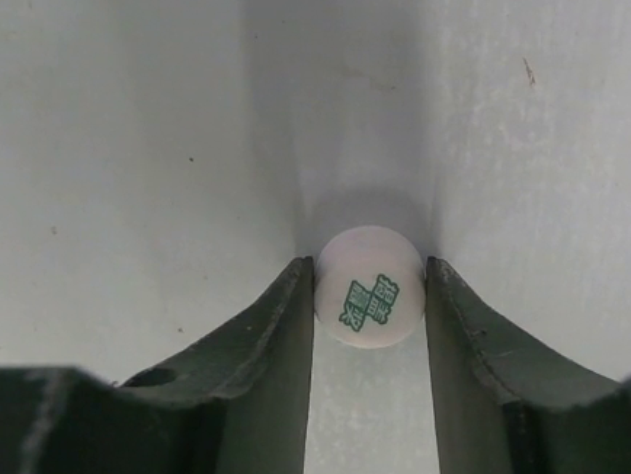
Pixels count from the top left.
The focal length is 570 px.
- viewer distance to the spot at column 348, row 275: 13.9cm
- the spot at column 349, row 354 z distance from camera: 16.6cm
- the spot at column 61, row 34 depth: 13.3cm
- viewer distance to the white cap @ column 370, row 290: 14.0cm
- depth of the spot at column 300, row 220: 14.9cm
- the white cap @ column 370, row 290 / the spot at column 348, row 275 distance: 0.7cm
